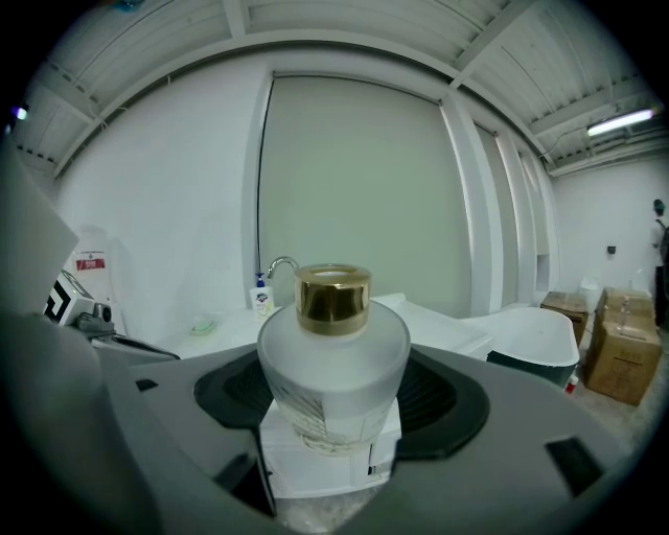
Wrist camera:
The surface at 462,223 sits 1045 mm from the camera.
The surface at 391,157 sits 913 mm from the camera.
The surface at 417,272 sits 957 mm from the camera.
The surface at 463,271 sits 1049 mm from the camera.
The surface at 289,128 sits 791 mm from the camera.
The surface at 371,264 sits 895 mm from the camera.
